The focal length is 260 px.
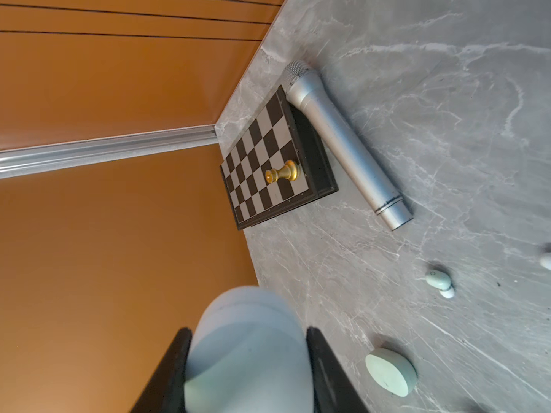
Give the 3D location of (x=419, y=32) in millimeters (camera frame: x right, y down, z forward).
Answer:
(129, -149, 240)

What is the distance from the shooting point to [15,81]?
345 mm

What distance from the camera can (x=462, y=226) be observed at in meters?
0.253

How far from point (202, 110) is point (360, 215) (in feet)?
1.579

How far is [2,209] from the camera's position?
1.645 ft

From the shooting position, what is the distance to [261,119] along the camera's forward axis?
42.0cm

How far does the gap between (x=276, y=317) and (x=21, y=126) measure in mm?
636

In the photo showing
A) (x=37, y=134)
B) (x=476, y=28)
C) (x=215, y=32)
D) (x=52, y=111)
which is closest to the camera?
(x=476, y=28)

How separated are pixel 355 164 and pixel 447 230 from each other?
105 millimetres

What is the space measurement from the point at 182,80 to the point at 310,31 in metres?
0.280

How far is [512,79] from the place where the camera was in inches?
7.92

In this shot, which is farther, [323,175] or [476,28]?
[323,175]

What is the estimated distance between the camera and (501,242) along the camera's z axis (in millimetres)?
233

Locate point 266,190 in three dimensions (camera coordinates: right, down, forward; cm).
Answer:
(-1.9, -2.8, 46.3)

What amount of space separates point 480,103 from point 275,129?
0.242 meters

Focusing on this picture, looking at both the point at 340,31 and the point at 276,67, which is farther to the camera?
the point at 276,67

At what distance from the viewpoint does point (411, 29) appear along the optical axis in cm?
24.5

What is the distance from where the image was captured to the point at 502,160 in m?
0.218

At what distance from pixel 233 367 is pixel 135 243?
64.3cm

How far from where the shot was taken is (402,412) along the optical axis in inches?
14.59

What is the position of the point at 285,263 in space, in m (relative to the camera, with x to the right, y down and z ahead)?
(0.018, 0.109, 0.540)

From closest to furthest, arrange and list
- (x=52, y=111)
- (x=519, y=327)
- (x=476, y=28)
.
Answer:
(x=476, y=28), (x=519, y=327), (x=52, y=111)

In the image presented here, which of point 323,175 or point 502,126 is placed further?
point 323,175
